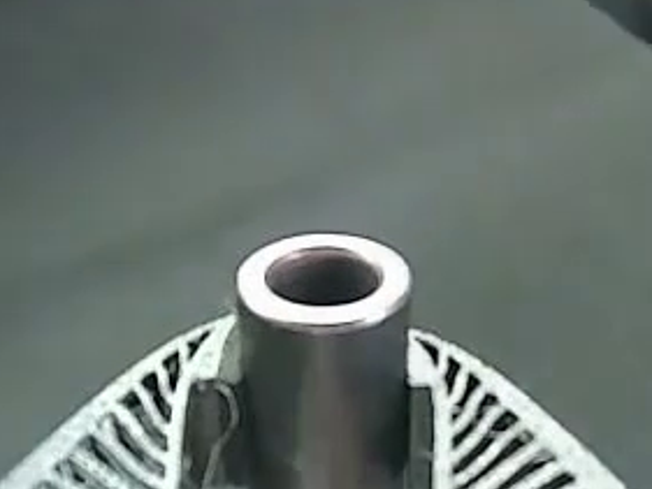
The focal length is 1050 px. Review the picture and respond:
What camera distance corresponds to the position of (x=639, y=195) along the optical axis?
0.46 metres

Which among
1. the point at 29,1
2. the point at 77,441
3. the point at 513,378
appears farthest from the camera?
the point at 29,1

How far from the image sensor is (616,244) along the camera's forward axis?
0.44 metres

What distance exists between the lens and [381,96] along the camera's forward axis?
0.48 meters

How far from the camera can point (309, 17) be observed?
511mm

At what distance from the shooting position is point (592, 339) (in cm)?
39.6

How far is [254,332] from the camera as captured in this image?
0.12 meters

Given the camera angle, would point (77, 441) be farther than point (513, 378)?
No

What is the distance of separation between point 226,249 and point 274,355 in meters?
0.28

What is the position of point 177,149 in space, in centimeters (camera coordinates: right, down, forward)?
(-6.0, -3.8, 42.4)

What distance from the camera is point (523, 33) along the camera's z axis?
1.773ft

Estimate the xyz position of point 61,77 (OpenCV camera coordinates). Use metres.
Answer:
(-0.111, -0.070, 0.440)

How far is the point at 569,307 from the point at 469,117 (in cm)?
11.5

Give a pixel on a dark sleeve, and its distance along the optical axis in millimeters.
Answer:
(323, 436), 119 millimeters

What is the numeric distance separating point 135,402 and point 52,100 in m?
0.33

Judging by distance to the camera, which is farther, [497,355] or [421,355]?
[497,355]

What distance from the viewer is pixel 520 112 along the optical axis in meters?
0.49

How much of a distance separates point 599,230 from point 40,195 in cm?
22.7
